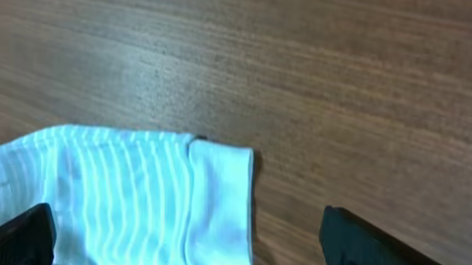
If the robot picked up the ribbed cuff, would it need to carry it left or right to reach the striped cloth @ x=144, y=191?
Left.
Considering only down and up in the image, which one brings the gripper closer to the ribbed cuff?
Down.
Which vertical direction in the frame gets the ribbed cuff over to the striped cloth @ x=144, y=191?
Up.
